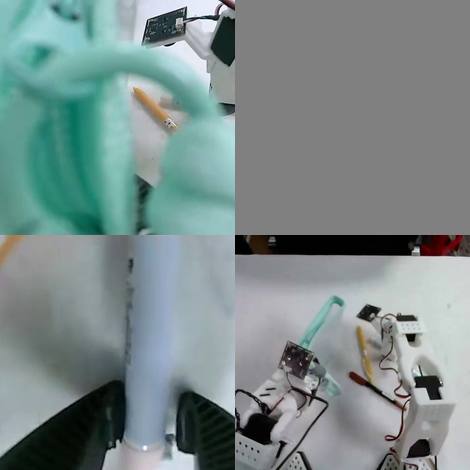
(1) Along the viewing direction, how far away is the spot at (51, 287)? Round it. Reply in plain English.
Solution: Roughly 13 cm.
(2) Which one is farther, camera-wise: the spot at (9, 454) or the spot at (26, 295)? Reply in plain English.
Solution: Farther: the spot at (26, 295)
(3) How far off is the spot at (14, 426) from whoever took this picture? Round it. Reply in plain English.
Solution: 15 cm, roughly.
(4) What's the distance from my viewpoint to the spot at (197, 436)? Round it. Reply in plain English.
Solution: Maybe 11 cm.
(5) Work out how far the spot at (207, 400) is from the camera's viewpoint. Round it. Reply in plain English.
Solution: The depth is 12 cm.
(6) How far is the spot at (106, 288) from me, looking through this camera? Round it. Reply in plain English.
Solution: Looks like 13 cm.
